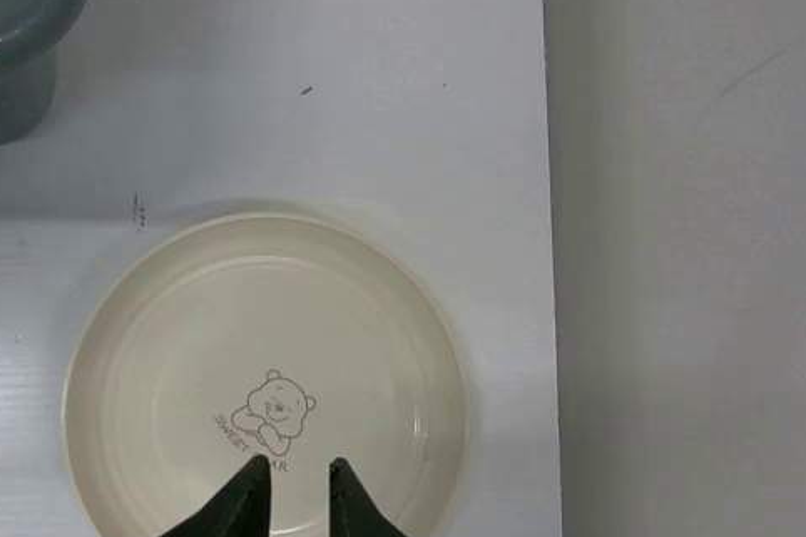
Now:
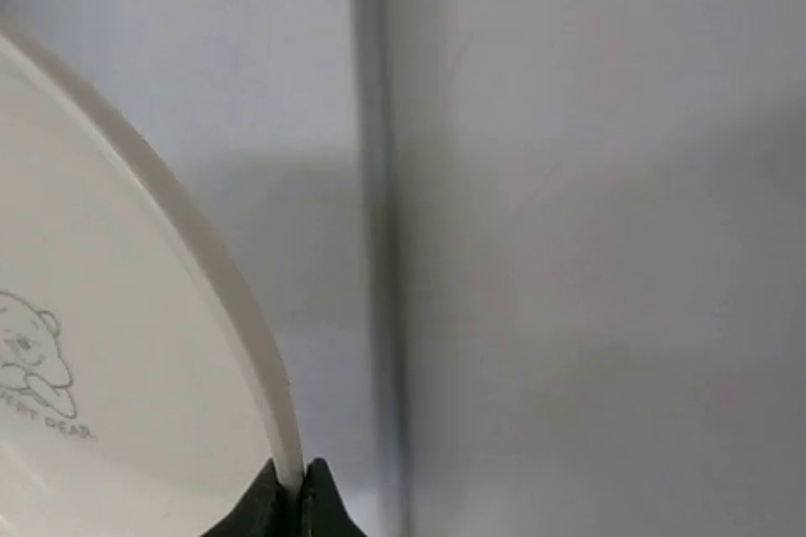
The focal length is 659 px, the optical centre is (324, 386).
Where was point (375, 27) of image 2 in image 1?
[571, 53]
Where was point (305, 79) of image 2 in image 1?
[510, 91]
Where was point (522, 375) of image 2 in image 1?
out of view
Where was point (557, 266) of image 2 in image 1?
out of view
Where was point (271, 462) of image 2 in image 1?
on the gripper
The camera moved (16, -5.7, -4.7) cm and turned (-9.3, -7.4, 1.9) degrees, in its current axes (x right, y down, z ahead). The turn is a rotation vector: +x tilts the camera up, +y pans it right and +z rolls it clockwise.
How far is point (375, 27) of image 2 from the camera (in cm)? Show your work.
Match in image 1: (571, 53)
Lens distortion: small
Corrected for the turn = (571, 53) rotated by (9.3, 7.4, -1.9) degrees = (693, -134)
Shift in x = 693 − 375 = 318 px
Pixels from centre = 693 − 324 = 369 px
Depth = (focal length × move right − pixels from centre × move ahead) ÷ shift = (659 × 16 − 369 × (-4.7)) ÷ 318 = (10544 − (-1734.3)) ÷ 318 = 12278.3 ÷ 318 = 38.6 cm
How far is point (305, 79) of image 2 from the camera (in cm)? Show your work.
Match in image 1: (510, 91)
Lens distortion: small
Corrected for the turn = (510, 91) rotated by (9.3, 7.4, -1.9) degrees = (616, -77)
Shift in x = 616 − 305 = 311 px
Pixels from centre = 616 − 324 = 292 px
Depth = (focal length × move right − pixels from centre × move ahead) ÷ shift = (659 × 16 − 292 × (-4.7)) ÷ 311 = (10544 − (-1372.4)) ÷ 311 = 11916.4 ÷ 311 = 38.3 cm
